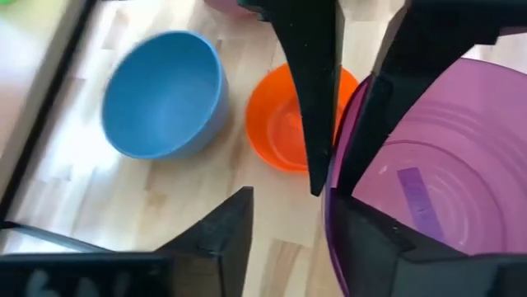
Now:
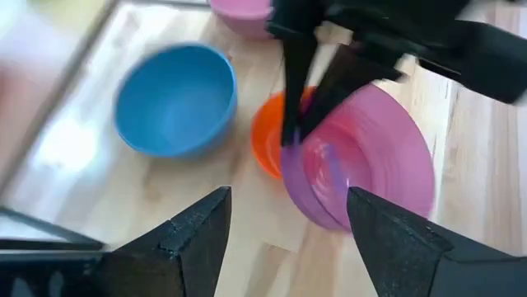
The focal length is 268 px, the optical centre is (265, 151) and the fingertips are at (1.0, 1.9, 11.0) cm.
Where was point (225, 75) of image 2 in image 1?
[209, 61]
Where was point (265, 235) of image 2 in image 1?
[276, 231]
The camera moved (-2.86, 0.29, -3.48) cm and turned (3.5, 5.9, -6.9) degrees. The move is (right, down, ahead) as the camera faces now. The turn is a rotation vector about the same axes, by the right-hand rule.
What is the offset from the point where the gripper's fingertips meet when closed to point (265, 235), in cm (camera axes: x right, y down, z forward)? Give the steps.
Match in image 1: (276, 231)
Lens distortion: small
Corrected for the turn = (276, 231) rotated by (-3.5, -5.9, 6.9) degrees = (237, 249)
Disparity in x = 237 − 265 = -28 px
Pixels from centre = 237 − 265 = -28 px
Depth = (focal length × move right − pixels from centre × move ahead) / disparity = (268 × (-2.86) − (-28) × (-3.48)) / (-28) = (-766.48 − 97.44) / (-28) = -863.92 / (-28) = 30.9 cm
Right of the camera = (x − centre x) × depth / focal length = (265 − 265) × 30.9 / 268 = 0.0 cm
Down from the camera = (y − centre y) × depth / focal length = (235 − 151) × 30.9 / 268 = 9.7 cm
Offset = (right, down, depth) − fingertips = (0.0, 9.7, 30.9) − (1.0, 1.9, 11.0) = (-1.0, 7.8, 19.9) cm
Between the fingers? no
